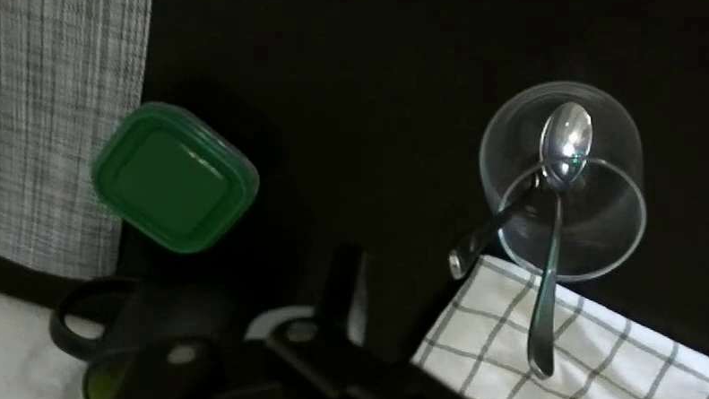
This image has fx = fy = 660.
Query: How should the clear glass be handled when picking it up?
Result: Gently, keeping it from tipping
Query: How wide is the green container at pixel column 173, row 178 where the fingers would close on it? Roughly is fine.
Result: About 4 in.
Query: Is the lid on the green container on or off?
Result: It looks on
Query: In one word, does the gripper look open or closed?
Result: Open
